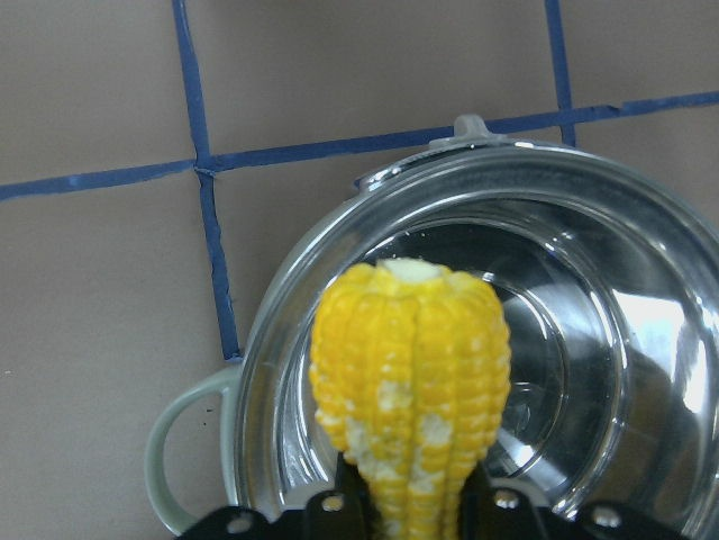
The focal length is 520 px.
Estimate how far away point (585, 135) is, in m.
0.36
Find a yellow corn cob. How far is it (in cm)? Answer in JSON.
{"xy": [410, 349], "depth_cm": 11.7}
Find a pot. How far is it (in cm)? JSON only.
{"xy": [600, 264], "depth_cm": 27.1}
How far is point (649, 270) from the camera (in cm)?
25.2
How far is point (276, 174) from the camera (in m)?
0.34
